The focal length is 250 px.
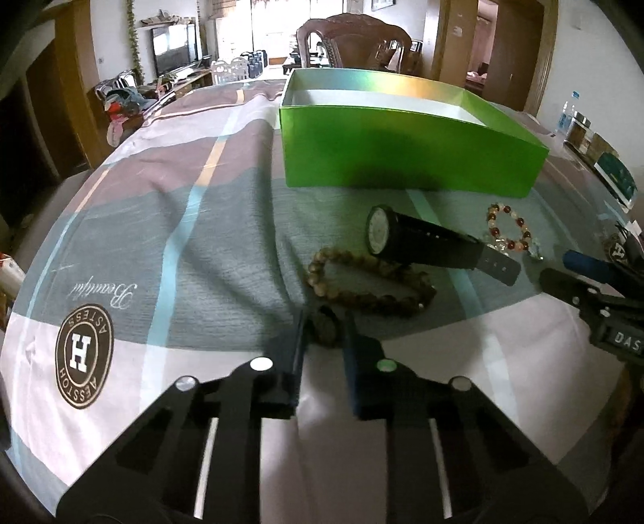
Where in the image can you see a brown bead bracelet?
(370,290)

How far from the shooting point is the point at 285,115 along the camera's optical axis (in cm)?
15.0

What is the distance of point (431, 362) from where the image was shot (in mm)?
115

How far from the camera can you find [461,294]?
14.1 cm

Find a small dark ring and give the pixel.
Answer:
(326, 323)

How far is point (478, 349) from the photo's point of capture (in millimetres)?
117

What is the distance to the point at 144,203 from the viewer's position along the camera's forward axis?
196mm

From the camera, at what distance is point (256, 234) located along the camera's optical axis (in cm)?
16.6

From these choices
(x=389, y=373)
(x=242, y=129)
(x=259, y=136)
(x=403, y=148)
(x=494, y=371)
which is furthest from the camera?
(x=242, y=129)

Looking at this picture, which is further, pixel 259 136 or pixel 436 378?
pixel 259 136

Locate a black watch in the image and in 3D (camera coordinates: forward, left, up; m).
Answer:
[427, 246], at (0.139, -0.063, 0.005)

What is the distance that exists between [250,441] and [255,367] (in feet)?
0.100

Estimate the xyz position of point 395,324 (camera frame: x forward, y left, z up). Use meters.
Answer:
(0.130, -0.041, -0.038)

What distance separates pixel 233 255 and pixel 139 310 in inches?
3.02

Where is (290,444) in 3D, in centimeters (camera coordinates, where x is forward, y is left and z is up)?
(8.8, 1.4, -8.6)

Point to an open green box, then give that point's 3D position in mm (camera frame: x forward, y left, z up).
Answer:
[403,153], at (179, -65, 81)

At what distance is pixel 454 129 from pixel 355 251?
5.04 inches

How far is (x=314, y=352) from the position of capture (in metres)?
0.119

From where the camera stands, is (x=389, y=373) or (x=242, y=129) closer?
(x=389, y=373)

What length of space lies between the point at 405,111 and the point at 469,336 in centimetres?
15.6

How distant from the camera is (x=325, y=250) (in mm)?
161
